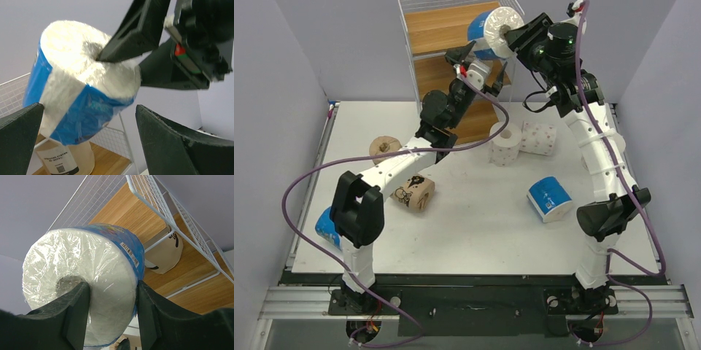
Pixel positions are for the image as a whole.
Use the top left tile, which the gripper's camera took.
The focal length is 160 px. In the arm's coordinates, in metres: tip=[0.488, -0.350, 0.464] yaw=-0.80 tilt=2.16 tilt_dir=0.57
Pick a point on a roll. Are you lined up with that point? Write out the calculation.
Roll: at (82, 87)
Spot straight below the gripper: (88, 107)
Gap right in the image ≈ 0.005 m (measured parallel to the ground, though from here the point appears left of the landing spot)
Gap up in the image ≈ -0.024 m (measured parallel to the ground, though from here the point appears above the landing spot)
Image right, in the arm's axes = (cos(yaw), sin(yaw)) = (cos(-0.80), sin(-0.80)) = (0.697, -0.717)
Image up, in the arm's axes = (-sin(yaw), cos(yaw)) = (0.717, 0.697)
Move = gap right × image right + gap up × image up = 0.005 × (0.697, -0.717) + (-0.024) × (0.717, 0.697) = (-0.014, -0.020) m
New position = tip + move = (0.488, -0.350) + (-0.014, -0.020) = (0.474, -0.370) m
Length of the move = √((-0.014)² + (-0.020)²) = 0.024 m
Lined up (within 0.02 m)? 0.024 ≥ 0.02, so no
